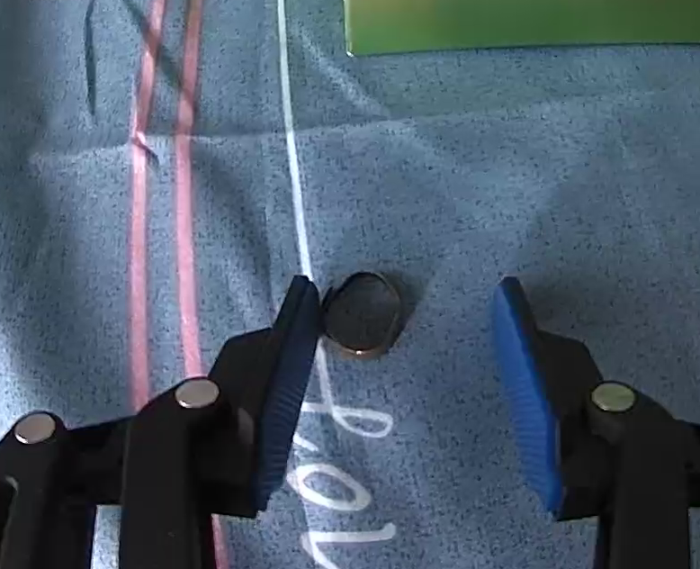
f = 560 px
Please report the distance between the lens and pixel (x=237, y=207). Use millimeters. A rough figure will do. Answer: About 144 mm.
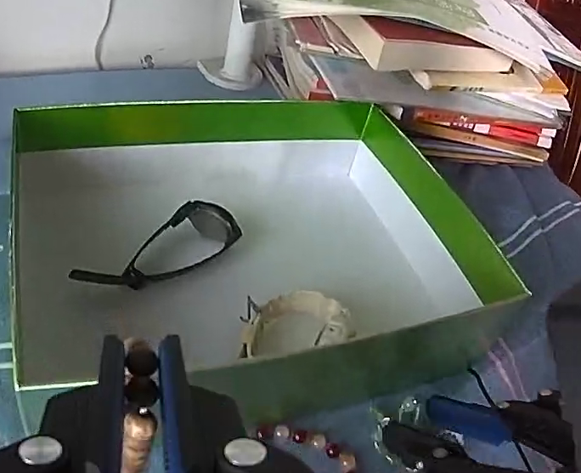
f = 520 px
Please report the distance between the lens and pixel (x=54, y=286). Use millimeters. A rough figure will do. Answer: About 285 mm.
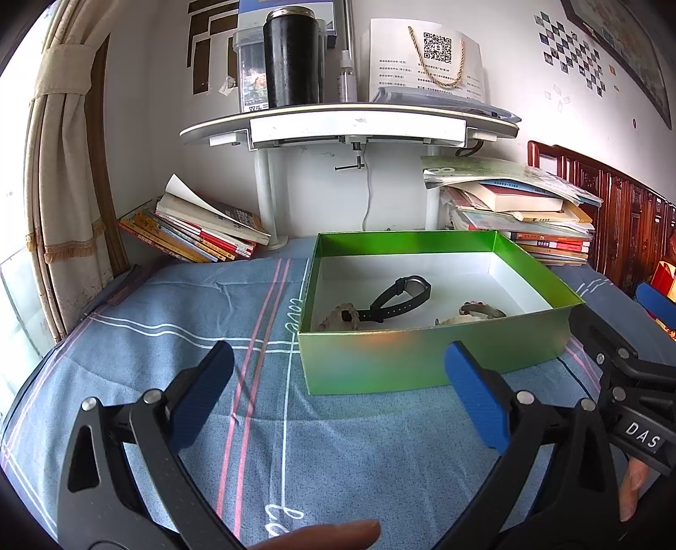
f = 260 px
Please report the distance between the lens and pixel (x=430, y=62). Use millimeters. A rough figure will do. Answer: About 328 mm.
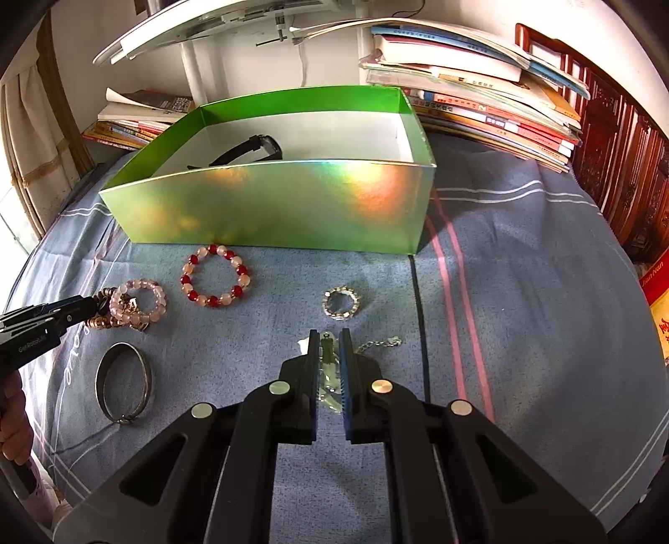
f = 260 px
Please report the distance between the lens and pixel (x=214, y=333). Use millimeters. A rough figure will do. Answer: About 151 mm.
